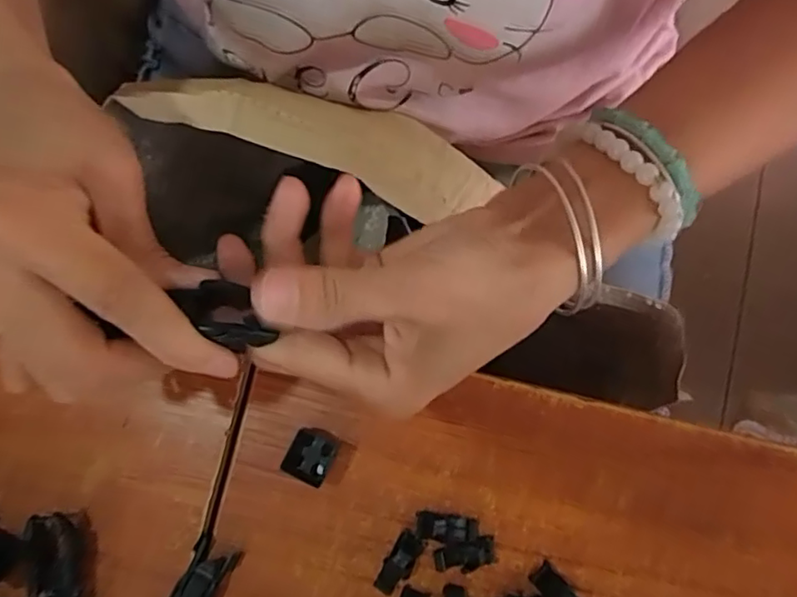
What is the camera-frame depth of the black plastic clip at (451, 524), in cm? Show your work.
Edges: (415, 524), (478, 532)
Physical size parallel to the image plane ≈ 2.8 cm
Size in pixels = √((478 − 415)² + (532 − 524)²) = 64 px
Focal length ≈ 610 px
Depth = focal length × physical size / size in pixels = 610 × 2.8 / 64 = 26.7 cm
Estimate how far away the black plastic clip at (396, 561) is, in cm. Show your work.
Edges: (417, 535), (380, 591)
Physical size parallel to the image plane ≈ 2.9 cm
Size in pixels = √((417 − 380)² + (591 − 535)²) = 67 px
Depth = focal length × physical size / size in pixels = 610 × 2.9 / 67 = 26.4 cm
